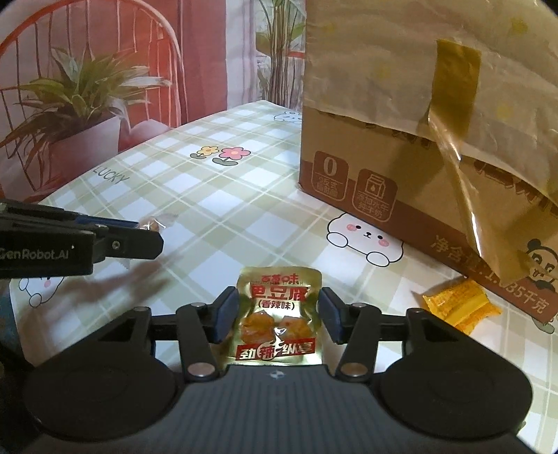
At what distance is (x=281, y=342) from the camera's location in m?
0.12

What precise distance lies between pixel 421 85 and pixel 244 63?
513 mm

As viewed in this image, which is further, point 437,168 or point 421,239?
point 421,239

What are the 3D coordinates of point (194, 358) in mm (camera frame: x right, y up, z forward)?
(-22, -34, 61)

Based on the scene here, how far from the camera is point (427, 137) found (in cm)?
14.3

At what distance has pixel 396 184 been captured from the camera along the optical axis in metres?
0.18

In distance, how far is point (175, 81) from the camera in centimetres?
41.8

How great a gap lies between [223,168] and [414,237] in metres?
0.22

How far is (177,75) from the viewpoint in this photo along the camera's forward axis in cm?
41.4

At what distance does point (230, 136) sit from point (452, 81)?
0.33 m

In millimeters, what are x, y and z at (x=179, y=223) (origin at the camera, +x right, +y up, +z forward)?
(-91, 8, 229)

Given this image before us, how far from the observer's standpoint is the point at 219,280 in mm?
181

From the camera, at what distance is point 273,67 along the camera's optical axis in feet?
1.89

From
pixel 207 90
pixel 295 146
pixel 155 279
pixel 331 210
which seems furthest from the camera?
pixel 207 90

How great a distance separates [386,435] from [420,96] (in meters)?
0.17

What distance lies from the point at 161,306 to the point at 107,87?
397mm

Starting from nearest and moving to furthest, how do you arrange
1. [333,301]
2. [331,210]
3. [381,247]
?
[333,301] → [381,247] → [331,210]

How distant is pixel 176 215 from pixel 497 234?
0.27 m

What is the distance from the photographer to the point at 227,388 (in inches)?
1.97

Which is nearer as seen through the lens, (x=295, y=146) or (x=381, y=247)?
(x=381, y=247)

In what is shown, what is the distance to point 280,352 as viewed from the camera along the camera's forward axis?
120mm

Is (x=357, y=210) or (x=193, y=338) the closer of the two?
(x=193, y=338)

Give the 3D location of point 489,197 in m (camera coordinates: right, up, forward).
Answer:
(0.143, 0.023, 0.132)
